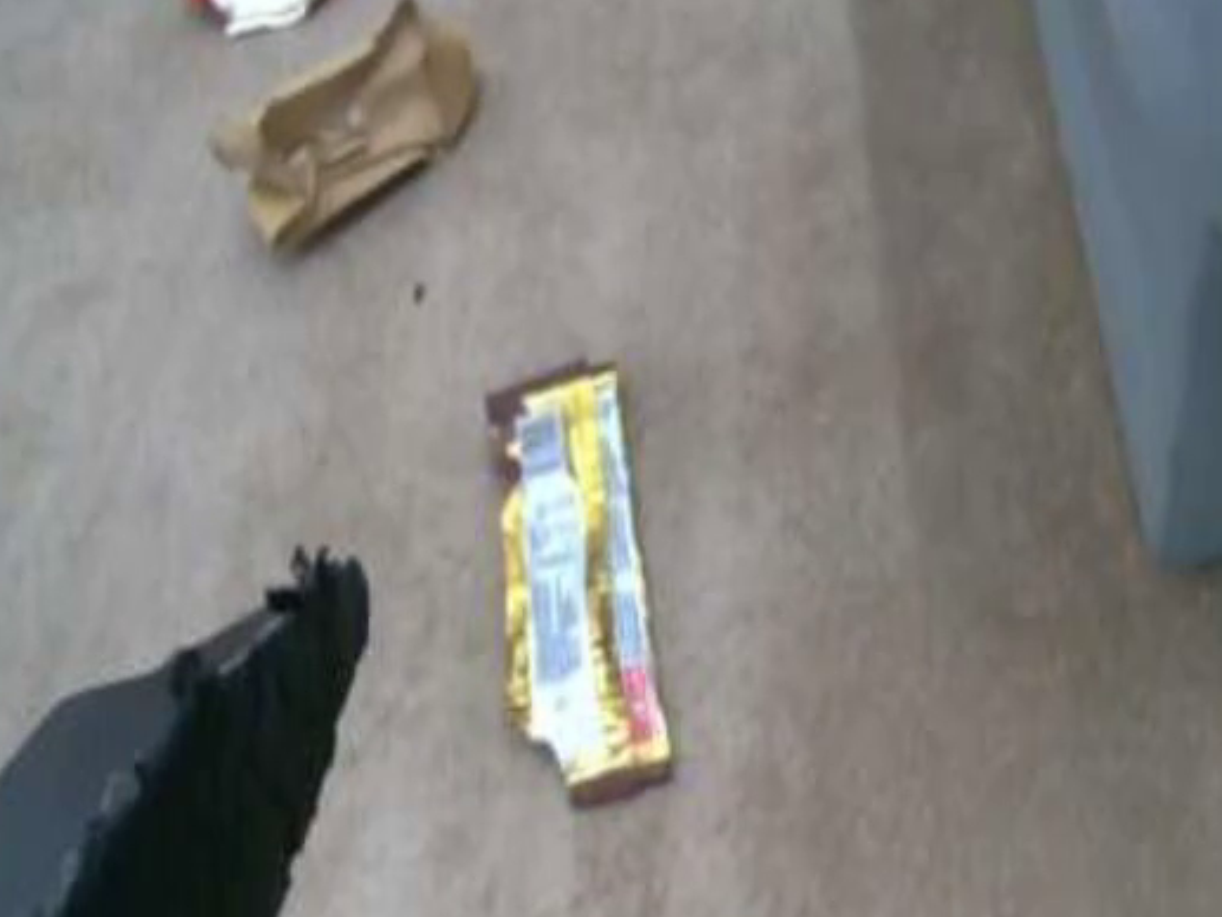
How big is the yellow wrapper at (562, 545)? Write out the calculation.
True span: about 21.1 cm
Edge pixels: (539, 379), (599, 800)
Span in the image = sqrt((599 - 539)^2 + (800 - 379)^2) = 425 px
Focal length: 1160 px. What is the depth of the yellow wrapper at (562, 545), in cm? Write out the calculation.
Distance = focal length * true span / span in the image = 1160 * 21.1 / 425 = 57.6 cm
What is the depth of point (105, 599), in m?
0.664
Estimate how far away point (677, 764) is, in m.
0.556
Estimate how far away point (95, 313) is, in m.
0.789
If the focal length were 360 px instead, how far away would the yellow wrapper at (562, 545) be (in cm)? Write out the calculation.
Distance = focal length * true span / span in the image = 360 * 21.1 / 425 = 17.9 cm
